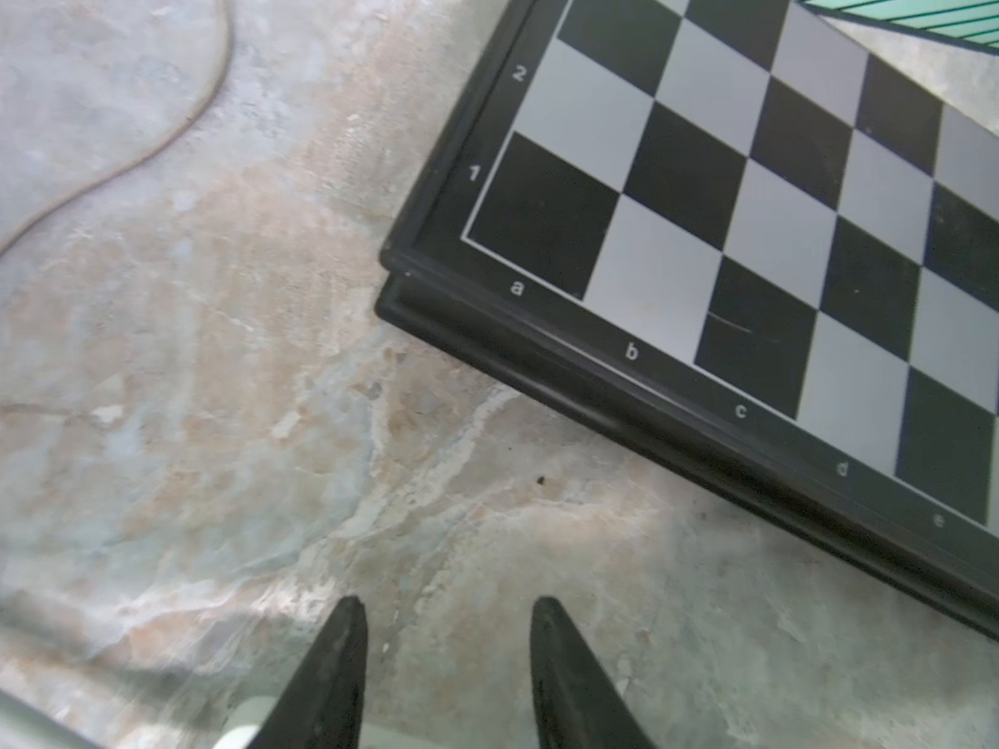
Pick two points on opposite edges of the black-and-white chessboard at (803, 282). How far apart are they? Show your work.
True size ≈ 16.4 cm
Edges: (702, 478), (909, 80)
Apparent size = √((909 - 702)² + (478 - 80)²) = 449 px
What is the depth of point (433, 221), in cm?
11.5
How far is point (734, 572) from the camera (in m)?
0.155
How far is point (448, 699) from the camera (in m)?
0.131
